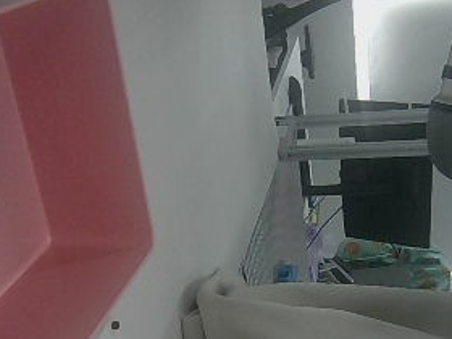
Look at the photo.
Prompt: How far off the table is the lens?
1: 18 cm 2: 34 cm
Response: 2

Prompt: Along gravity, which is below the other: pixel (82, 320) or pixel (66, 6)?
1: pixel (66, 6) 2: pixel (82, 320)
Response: 1

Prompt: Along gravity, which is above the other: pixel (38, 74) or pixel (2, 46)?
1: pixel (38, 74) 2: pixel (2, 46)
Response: 1

